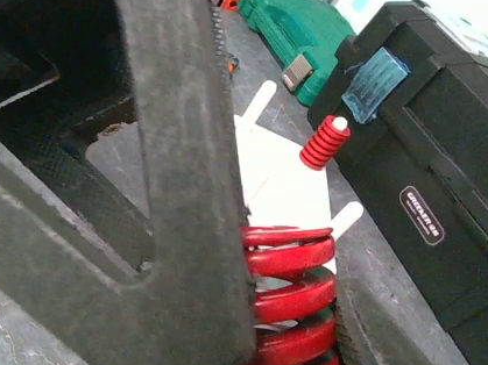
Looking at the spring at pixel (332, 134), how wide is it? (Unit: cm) I'd estimate 2.8 cm.
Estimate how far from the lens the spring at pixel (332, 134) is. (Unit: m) It's about 0.441 m away.
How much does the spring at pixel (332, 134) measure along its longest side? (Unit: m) Estimated 0.061 m.
